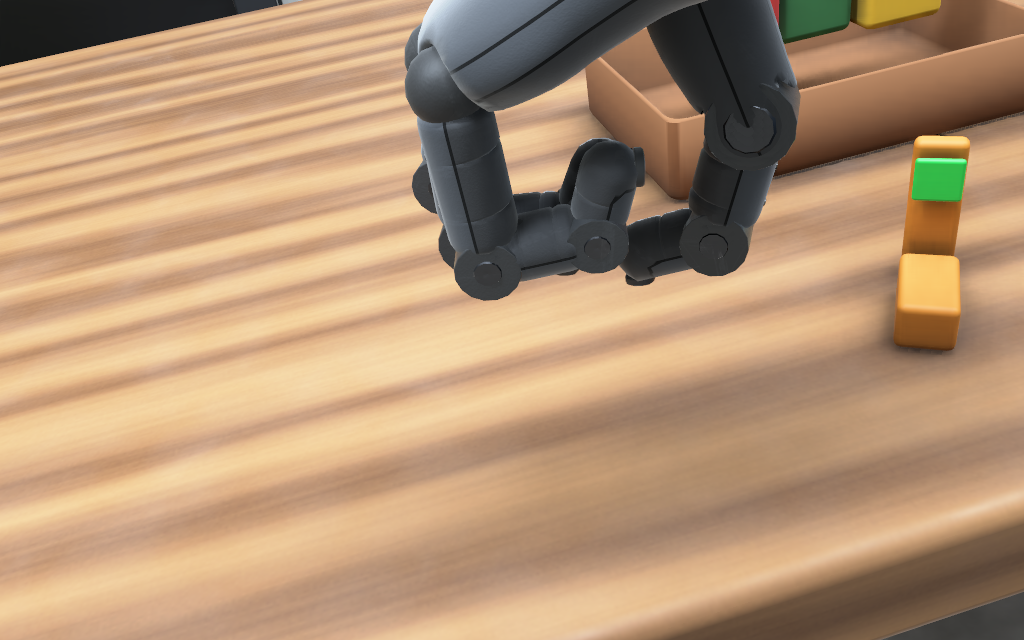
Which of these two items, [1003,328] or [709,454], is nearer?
[709,454]

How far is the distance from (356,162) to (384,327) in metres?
0.187

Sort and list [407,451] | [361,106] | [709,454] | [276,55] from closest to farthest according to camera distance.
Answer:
1. [709,454]
2. [407,451]
3. [361,106]
4. [276,55]

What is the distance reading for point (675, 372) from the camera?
36.4 centimetres

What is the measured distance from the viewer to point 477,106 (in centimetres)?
20.5

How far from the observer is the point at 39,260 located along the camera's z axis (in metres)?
0.527

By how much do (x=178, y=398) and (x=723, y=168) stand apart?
0.265 metres

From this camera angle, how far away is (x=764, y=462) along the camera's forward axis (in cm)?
31.8

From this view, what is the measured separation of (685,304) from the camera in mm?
400

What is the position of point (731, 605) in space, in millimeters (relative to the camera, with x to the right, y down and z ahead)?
(66, 86, 278)

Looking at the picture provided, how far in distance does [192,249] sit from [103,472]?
0.577ft

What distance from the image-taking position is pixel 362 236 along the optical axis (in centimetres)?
49.4

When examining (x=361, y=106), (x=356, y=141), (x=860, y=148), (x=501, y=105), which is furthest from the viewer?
(x=361, y=106)

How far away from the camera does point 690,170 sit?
462mm

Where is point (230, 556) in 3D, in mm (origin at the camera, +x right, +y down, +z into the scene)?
(-97, 81, 319)

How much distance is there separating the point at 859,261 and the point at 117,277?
375 millimetres

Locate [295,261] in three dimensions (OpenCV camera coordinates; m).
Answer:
(-0.113, -0.030, 0.482)

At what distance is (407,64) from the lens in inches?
8.80

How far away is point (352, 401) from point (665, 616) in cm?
16.1

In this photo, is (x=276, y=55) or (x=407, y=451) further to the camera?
(x=276, y=55)

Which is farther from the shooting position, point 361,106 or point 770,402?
point 361,106

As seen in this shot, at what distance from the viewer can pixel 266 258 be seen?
0.489 m

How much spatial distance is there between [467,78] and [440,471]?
17.9 centimetres
